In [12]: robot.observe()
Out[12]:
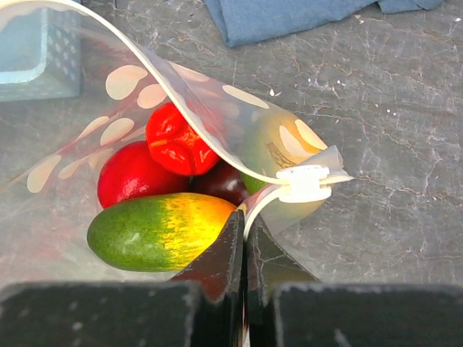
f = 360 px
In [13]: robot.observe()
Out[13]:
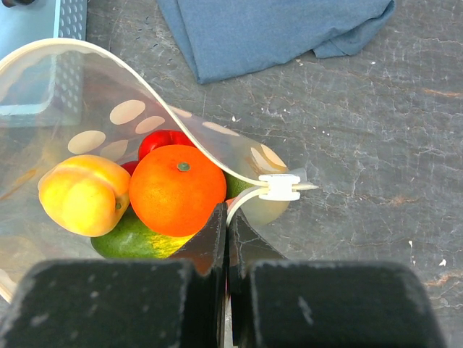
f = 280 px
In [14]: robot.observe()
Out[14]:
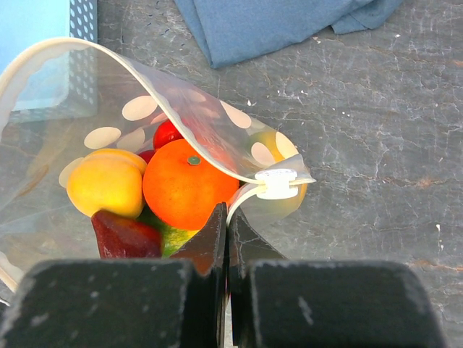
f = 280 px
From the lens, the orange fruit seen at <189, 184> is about 20.4 cm away.
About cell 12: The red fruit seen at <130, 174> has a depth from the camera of 29.1 cm.
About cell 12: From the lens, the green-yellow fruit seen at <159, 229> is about 24.4 cm away.
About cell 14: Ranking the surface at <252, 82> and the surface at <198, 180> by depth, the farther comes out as the surface at <252, 82>.
